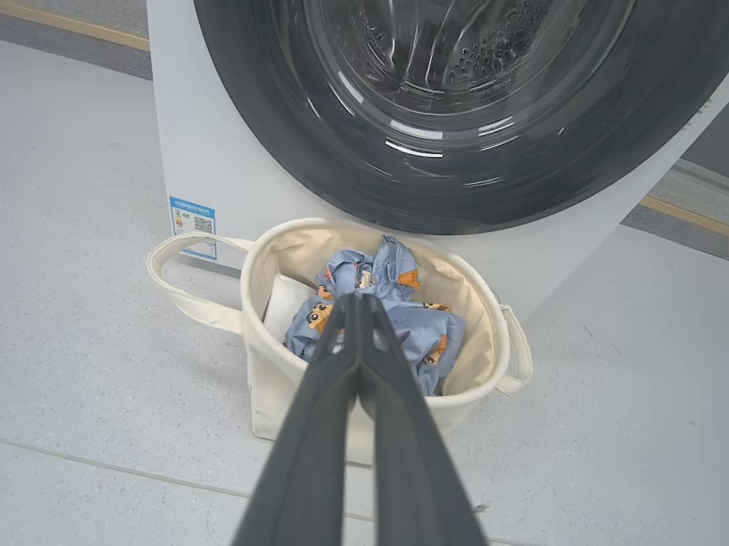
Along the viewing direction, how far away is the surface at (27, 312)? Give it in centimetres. Around 53.6 centimetres.
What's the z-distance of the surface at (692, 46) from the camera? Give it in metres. Around 0.294 metres.
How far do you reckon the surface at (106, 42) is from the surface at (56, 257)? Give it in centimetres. Around 78.1 centimetres.
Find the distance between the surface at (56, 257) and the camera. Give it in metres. Around 0.609 metres.
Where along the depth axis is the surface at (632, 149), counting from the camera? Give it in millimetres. Around 359 millimetres.
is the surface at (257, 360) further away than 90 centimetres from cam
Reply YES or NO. NO.
